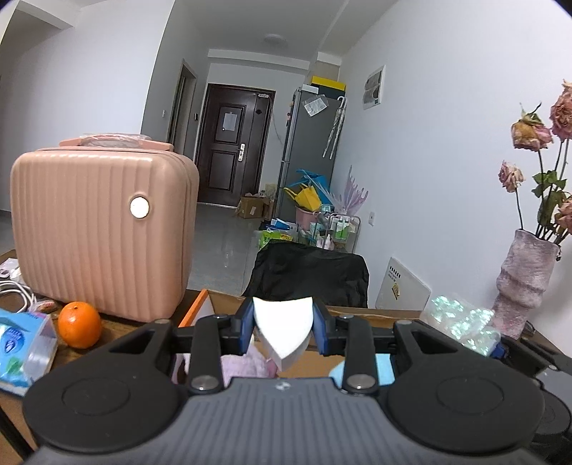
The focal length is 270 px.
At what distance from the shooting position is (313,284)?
1.160 m

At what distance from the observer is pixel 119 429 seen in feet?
0.119

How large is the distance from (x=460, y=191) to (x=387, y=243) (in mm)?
654

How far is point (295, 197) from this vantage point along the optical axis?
104.99 inches

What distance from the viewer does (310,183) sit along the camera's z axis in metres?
2.596

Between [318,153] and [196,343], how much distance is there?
292.3cm

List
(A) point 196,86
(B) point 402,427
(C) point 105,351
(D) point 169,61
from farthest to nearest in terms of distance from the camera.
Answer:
1. (A) point 196,86
2. (D) point 169,61
3. (C) point 105,351
4. (B) point 402,427

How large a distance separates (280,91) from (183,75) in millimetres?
1721

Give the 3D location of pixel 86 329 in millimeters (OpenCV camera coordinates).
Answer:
(-241, 110, 248)

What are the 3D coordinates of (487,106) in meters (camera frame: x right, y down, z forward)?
(0.802, -0.523, 0.725)

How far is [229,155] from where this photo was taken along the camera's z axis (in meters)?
4.347

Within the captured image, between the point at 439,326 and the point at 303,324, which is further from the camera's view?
the point at 439,326

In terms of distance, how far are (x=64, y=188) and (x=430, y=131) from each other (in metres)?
1.449

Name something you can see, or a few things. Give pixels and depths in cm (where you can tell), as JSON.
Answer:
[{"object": "blue tissue pack", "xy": [21, 347]}, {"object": "orange cardboard box", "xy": [195, 310], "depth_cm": 29.5}, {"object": "purple plush", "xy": [243, 365], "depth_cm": 18.9}, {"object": "white foam wedge", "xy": [282, 322], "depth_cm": 12.4}, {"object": "black-covered chair", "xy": [307, 275], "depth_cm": 116.5}, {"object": "pink suitcase", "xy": [100, 229], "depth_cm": 27.6}]

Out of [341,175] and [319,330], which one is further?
[341,175]

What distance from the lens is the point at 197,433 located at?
4.1 cm

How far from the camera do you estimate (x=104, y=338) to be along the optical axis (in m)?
0.285

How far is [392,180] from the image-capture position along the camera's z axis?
1.543m
